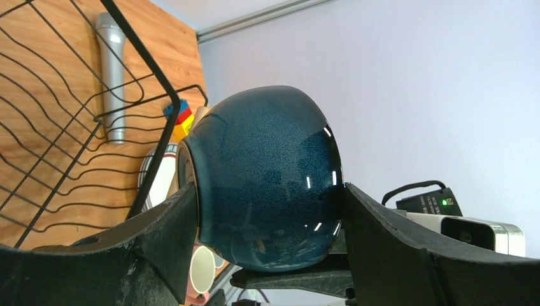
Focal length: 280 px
estimated depth of pixel [386, 243] (centimetres):
8.7
closer: pixel [58, 181] or pixel [137, 179]:
pixel [58, 181]
pixel [347, 132] vs pixel [86, 247] nearer:
pixel [86, 247]
